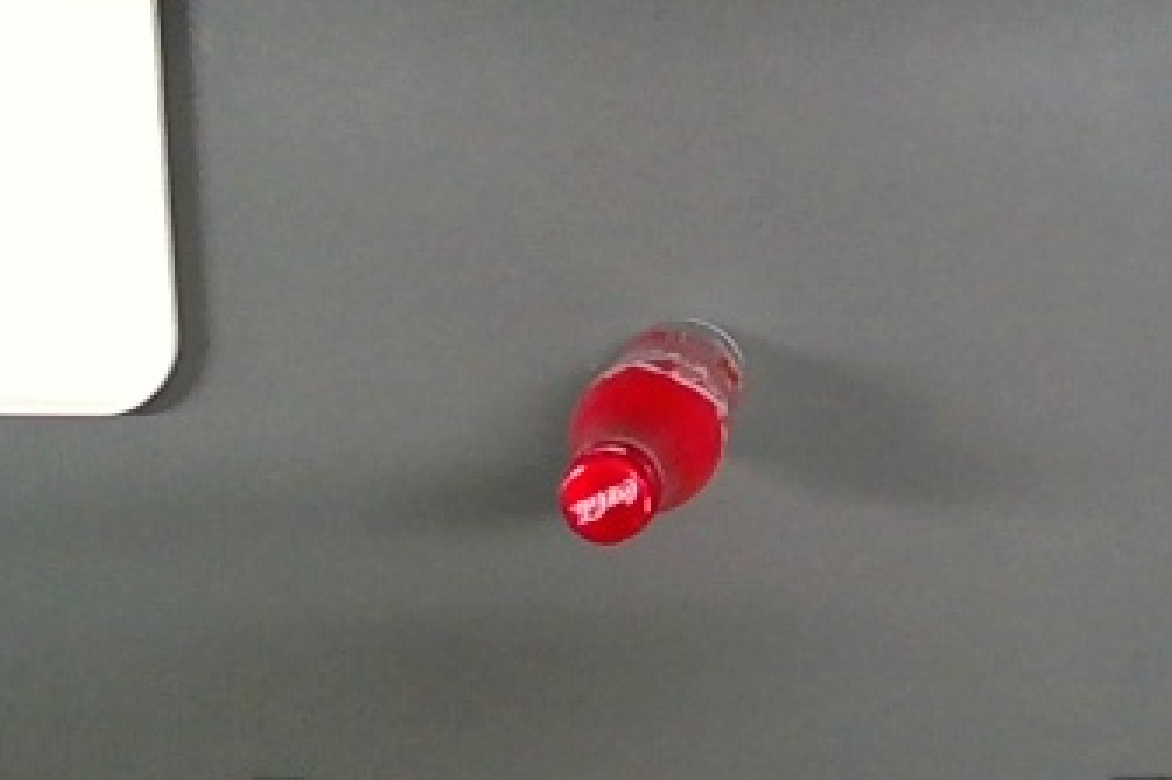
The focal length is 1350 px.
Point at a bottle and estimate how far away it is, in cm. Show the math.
Location: (652, 417)
Endpoints: (579, 409), (718, 456)
Size in the image = sqrt((718 - 579)^2 + (456 - 409)^2) = 147 px
Actual size: about 4.8 cm
Distance from the camera = focal length * actual size / size in the image = 1350 * 4.8 / 147 = 44.1 cm
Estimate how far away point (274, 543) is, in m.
0.580
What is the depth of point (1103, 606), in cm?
57.4
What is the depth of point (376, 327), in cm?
56.4
